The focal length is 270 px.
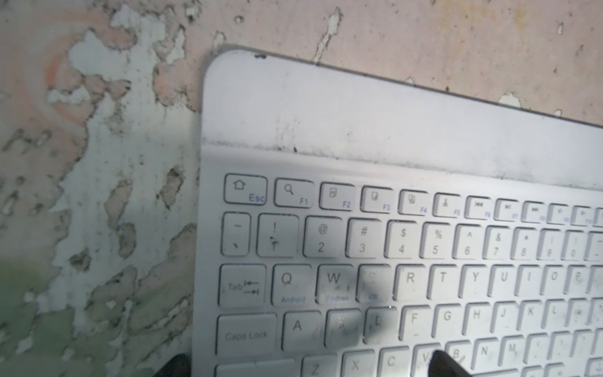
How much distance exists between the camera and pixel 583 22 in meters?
0.122

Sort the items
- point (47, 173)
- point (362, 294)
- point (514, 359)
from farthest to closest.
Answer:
point (514, 359) > point (362, 294) > point (47, 173)

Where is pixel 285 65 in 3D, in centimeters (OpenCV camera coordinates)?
(-0.5, -3.9, 9.4)

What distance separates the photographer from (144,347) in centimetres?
9.2

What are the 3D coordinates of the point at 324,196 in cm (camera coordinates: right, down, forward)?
(0.9, 0.3, 10.1)

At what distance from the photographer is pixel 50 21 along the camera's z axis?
0.079 m

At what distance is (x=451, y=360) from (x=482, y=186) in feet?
0.231

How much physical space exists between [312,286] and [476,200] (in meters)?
0.081

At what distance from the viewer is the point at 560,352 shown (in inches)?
5.36

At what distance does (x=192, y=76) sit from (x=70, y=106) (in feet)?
0.115

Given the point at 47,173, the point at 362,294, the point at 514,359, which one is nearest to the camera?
the point at 47,173

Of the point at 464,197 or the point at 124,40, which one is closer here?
the point at 124,40

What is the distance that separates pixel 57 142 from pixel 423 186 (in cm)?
12.6

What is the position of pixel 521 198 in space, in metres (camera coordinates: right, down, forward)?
(0.103, 0.005, 0.122)

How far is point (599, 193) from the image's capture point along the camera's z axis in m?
0.133

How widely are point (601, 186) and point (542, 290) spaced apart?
0.061 meters

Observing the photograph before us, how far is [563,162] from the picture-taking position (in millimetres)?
127

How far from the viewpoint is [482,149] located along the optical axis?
115 mm

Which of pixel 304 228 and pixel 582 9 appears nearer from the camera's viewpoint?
pixel 304 228

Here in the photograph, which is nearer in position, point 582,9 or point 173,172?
point 173,172

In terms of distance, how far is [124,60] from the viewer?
0.084 m

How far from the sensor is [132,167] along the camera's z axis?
0.286 feet

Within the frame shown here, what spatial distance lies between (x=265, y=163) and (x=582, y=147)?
157mm
